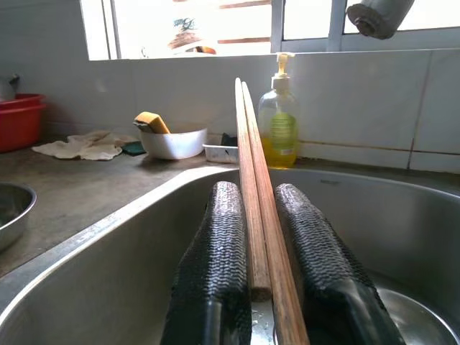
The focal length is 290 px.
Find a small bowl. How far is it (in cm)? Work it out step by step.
Location: (184, 143)
Edges: (141, 141), (204, 141)
Apparent size = 204 - 141 = 63 px
Real size ≈ 12.3 cm
Depth = focal length · real size / apparent size = 290 · 12.3 / 63 = 56.6 cm
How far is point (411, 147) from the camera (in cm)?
48.9
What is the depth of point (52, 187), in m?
0.45
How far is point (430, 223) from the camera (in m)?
0.42
